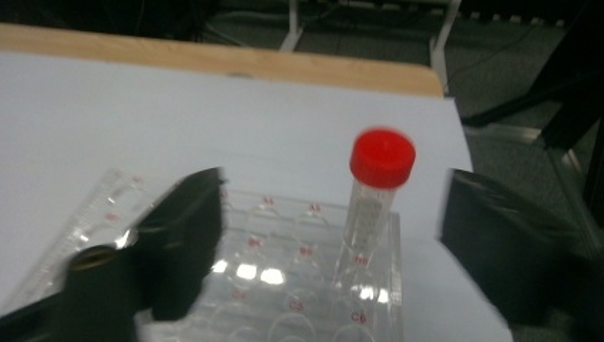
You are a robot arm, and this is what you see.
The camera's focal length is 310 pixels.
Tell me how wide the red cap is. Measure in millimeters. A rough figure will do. 20 mm
